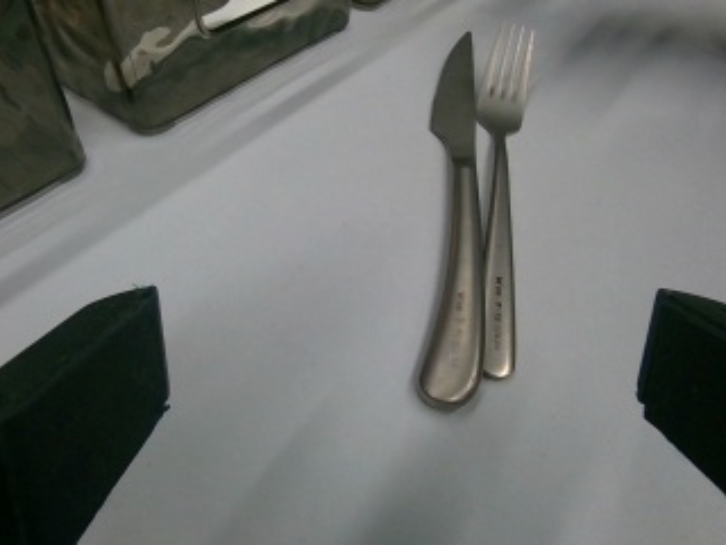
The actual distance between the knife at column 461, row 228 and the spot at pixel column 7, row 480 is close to 15.8 cm.
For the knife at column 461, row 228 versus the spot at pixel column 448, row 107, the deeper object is the spot at pixel column 448, row 107.
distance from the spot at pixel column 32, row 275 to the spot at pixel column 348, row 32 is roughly 21.0 cm
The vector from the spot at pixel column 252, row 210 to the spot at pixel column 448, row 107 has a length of 11.4 cm.
